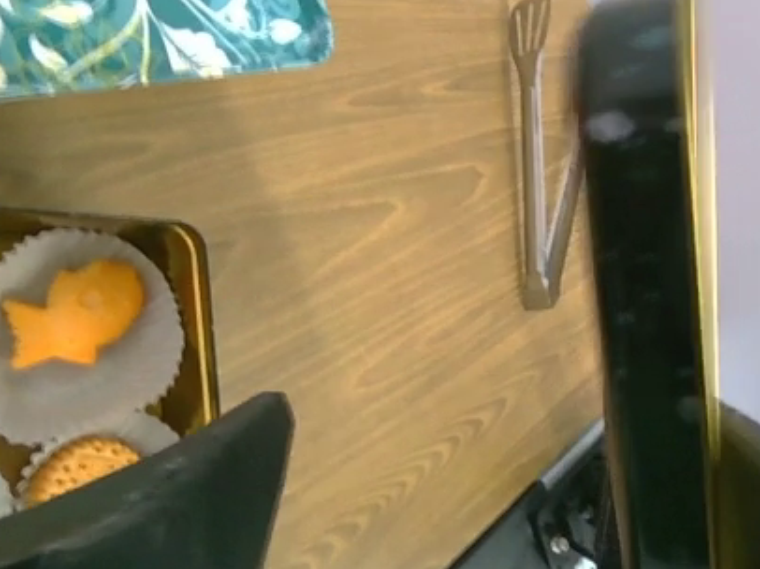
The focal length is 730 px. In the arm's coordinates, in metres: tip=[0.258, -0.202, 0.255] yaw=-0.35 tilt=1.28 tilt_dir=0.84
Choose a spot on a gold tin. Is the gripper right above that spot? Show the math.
Gold tin: pixel (197, 317)
Where the gripper would land: (44, 443)
Offset right in the image ~ 0.052 m
Offset up in the image ~ 0.057 m
Image right, in the arm's axes = (cos(yaw), sin(yaw)) = (cos(-0.35), sin(-0.35)) = (0.939, -0.343)
Image up, in the arm's axes = (-sin(yaw), cos(yaw)) = (0.343, 0.939)
Move = offset right * image right + offset up * image up = 0.052 * (0.939, -0.343) + 0.057 * (0.343, 0.939) = (0.068, 0.036) m
Target = tip + move = (0.258, -0.202) + (0.068, 0.036) = (0.326, -0.166) m
Distance to move = sqrt(0.068**2 + 0.036**2) = 0.077 m
Lined up (within 0.02 m)? 0.077 >= 0.02, so no
